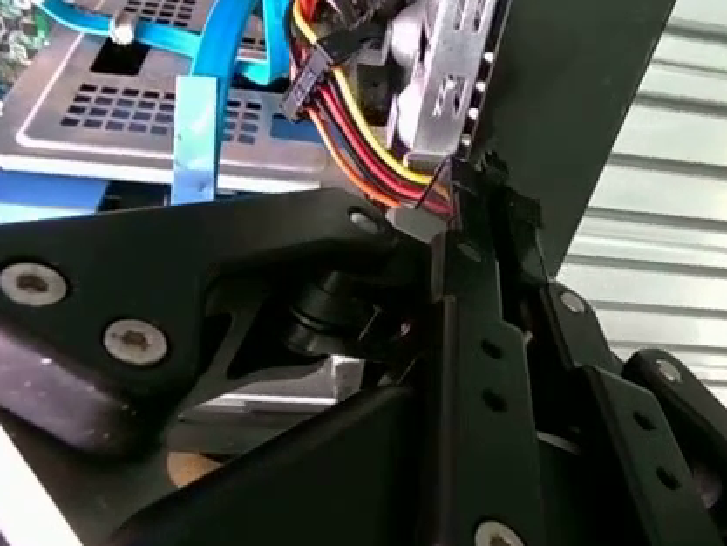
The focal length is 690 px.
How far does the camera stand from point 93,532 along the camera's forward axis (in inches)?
2.58

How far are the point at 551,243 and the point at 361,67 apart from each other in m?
0.12

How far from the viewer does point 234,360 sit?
104mm

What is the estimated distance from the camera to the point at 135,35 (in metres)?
0.25

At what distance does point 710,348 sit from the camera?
0.50 meters

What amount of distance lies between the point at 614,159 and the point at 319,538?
36.1 centimetres

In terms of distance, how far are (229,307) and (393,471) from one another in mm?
34

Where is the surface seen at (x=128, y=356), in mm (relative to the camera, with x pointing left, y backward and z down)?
(24, -72, 8)

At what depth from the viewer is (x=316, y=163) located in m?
0.22

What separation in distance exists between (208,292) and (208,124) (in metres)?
0.06

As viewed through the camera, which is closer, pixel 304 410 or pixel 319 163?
pixel 319 163

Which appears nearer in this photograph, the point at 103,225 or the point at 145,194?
the point at 103,225

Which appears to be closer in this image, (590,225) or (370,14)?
(370,14)

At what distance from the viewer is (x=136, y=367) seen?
0.233 ft

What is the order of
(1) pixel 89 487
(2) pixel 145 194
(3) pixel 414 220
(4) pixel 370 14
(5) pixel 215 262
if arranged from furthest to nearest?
(4) pixel 370 14
(2) pixel 145 194
(3) pixel 414 220
(5) pixel 215 262
(1) pixel 89 487

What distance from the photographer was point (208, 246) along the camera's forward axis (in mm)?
92

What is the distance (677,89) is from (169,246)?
0.34m

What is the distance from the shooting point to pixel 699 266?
44.0 cm

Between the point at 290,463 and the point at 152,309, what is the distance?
23 mm

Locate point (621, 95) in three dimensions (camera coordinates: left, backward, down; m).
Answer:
(-0.060, -0.154, -0.041)

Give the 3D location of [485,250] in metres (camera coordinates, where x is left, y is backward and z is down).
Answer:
(-0.022, -0.122, -0.004)

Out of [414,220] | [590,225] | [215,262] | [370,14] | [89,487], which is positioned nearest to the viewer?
[89,487]

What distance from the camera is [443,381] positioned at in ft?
0.28
